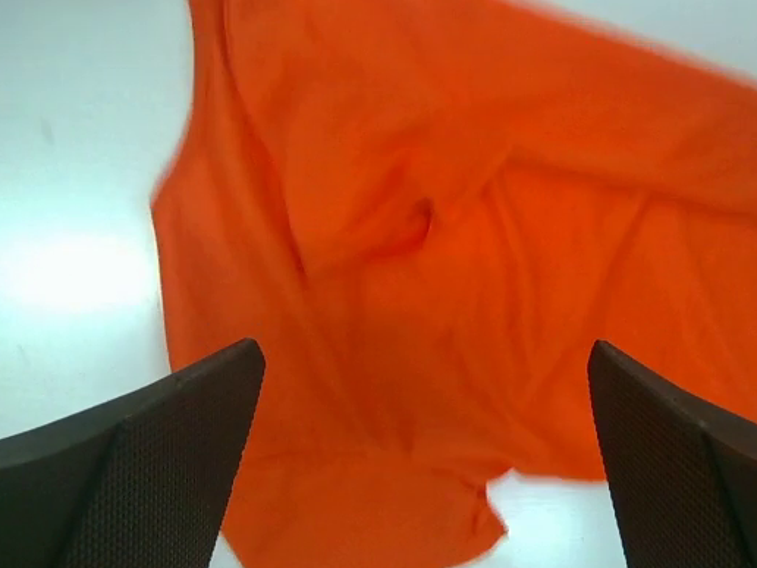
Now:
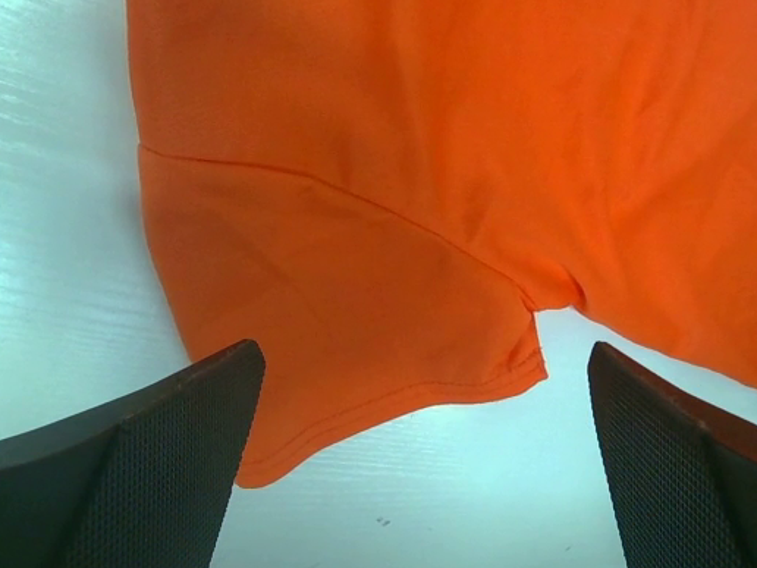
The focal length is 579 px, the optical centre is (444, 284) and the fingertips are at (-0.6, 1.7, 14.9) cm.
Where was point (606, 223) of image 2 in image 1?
[512, 413]
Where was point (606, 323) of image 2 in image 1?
[543, 475]
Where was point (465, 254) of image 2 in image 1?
[410, 467]
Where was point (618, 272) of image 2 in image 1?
[538, 438]
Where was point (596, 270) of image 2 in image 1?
[517, 445]
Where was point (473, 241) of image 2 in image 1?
[412, 457]
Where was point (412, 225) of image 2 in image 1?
[366, 461]
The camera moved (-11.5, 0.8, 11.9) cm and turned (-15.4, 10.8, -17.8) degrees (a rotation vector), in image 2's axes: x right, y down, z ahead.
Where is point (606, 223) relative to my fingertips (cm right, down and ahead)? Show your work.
Same point in image 1: (512, 413)
Lens distortion: small
Corrected for the turn = (512, 413) rotated by (15.4, -10.8, 17.8) degrees = (385, 255)
Shift in x = 385 - 606 = -221 px
Pixels from centre = 385 - 444 = -59 px
Depth = (focal length * move right - pixels from centre * move ahead) / shift = (579 * (-11.5) - (-59) * 11.9) / (-221) = (-6658.5 - (-702.1)) / (-221) = -5956.4 / (-221) = 27.0 cm
Right of the camera = (x - centre x) * depth / focal length = (606 - 444) * 27.0 / 579 = 7.6 cm
Down from the camera = (y - centre y) * depth / focal length = (223 - 284) * 27.0 / 579 = -2.8 cm
Offset = (right, down, depth) - fingertips = (7.6, -2.8, 27.0) - (-0.6, 1.7, 14.9) = (8.2, -4.5, 12.1) cm
Between the fingers? no
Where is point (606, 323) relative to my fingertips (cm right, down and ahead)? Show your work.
Same point in image 1: (543, 475)
Lens distortion: small
Corrected for the turn = (543, 475) rotated by (15.4, -10.8, 17.8) degrees = (396, 317)
Shift in x = 396 - 606 = -210 px
Pixels from centre = 396 - 444 = -48 px
Depth = (focal length * move right - pixels from centre * move ahead) / shift = (579 * (-11.5) - (-48) * 11.9) / (-210) = (-6658.5 - (-571.2)) / (-210) = -6087.3 / (-210) = 29.0 cm
Right of the camera = (x - centre x) * depth / focal length = (606 - 444) * 29.0 / 579 = 8.1 cm
Down from the camera = (y - centre y) * depth / focal length = (323 - 284) * 29.0 / 579 = 2.0 cm
Offset = (right, down, depth) - fingertips = (8.1, 2.0, 29.0) - (-0.6, 1.7, 14.9) = (8.7, 0.3, 14.1) cm
Between the fingers? no
